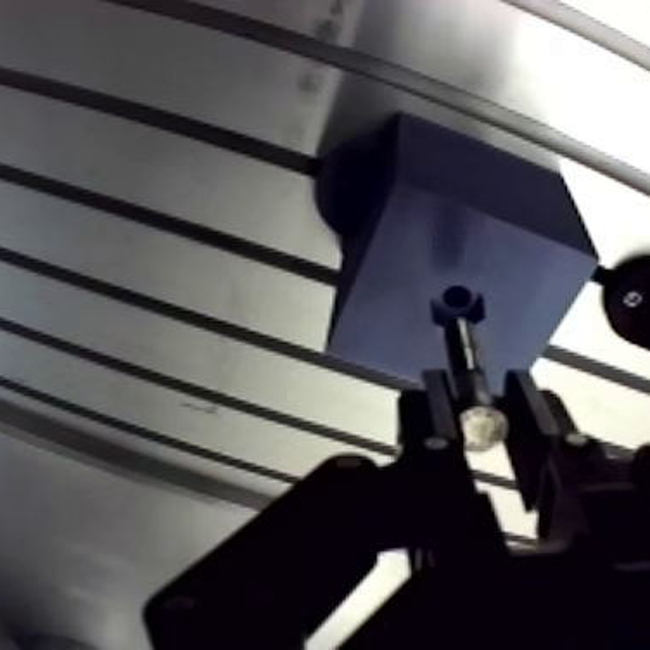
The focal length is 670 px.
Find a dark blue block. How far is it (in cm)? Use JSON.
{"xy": [450, 215], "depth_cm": 20.8}
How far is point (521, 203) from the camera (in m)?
0.226
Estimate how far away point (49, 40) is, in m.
0.243
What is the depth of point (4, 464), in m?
0.402
